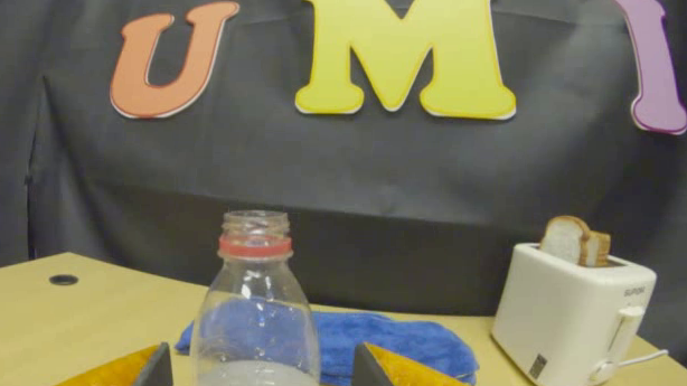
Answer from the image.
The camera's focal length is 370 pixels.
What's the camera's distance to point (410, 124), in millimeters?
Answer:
569 mm
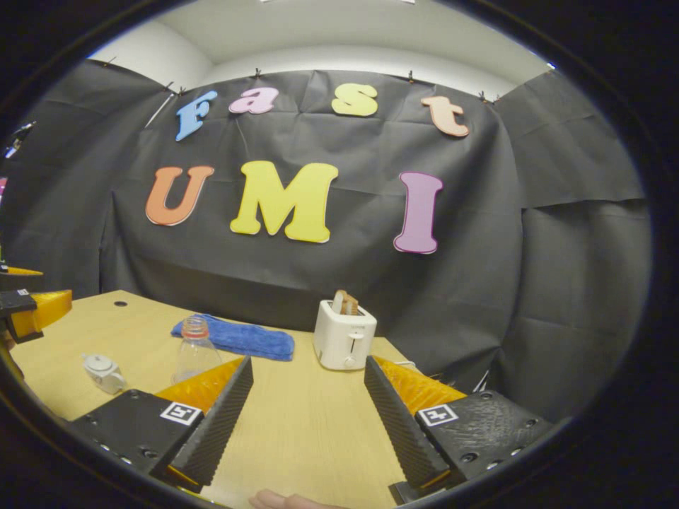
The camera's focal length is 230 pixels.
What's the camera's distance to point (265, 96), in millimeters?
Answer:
833 mm
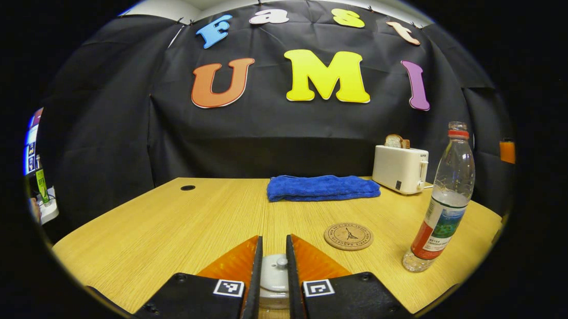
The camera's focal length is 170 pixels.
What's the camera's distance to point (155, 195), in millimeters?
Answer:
398 mm
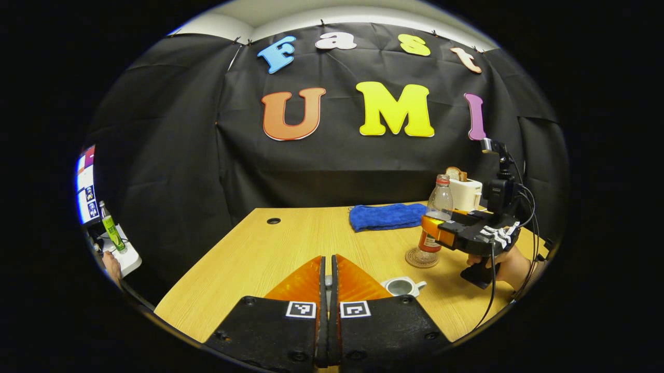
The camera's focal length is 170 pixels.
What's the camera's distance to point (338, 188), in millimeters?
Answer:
689 mm
